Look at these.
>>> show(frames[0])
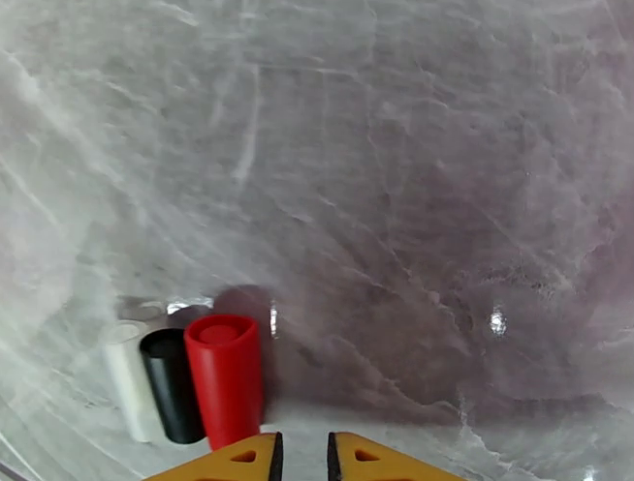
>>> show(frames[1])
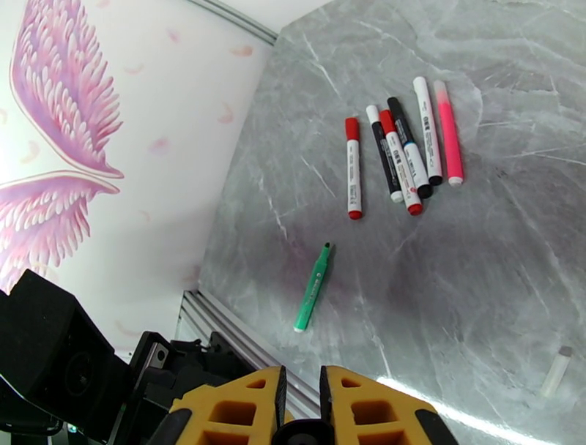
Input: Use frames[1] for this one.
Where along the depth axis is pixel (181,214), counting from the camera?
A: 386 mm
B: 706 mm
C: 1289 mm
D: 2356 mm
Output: B
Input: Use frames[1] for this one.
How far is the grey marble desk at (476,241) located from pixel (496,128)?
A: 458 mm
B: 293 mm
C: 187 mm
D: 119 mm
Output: D
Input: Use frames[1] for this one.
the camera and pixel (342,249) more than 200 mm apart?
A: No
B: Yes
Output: B
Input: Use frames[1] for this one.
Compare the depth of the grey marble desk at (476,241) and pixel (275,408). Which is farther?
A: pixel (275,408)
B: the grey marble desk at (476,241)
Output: B
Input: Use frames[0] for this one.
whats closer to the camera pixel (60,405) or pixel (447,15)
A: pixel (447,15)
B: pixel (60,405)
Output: A
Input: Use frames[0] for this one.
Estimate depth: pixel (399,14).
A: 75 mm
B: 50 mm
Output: A
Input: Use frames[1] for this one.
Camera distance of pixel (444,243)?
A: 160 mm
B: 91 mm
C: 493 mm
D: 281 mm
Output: D
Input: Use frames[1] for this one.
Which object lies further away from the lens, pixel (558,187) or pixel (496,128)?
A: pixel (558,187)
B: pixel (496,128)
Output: B
